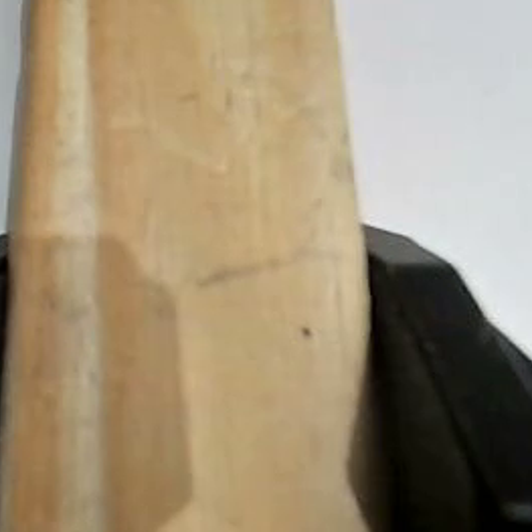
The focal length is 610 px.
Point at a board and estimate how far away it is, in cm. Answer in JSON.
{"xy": [187, 488], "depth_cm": 6.6}
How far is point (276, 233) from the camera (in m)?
0.075
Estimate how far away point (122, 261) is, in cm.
7.4
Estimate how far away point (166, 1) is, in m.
0.086
